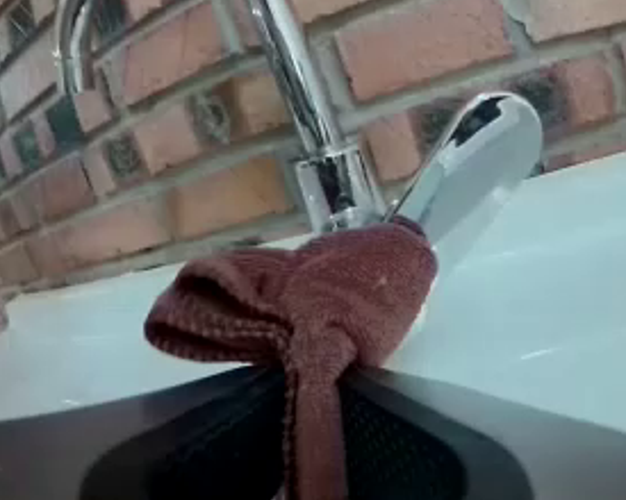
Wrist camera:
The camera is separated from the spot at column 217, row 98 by 23.8 centimeters.
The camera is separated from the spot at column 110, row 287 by 33.8 centimeters.
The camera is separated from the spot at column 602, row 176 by 18.9 centimeters.
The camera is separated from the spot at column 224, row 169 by 26.1 centimeters.
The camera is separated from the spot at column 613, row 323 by 16.5 centimeters.
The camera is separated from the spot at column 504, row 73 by 18.7 centimeters.
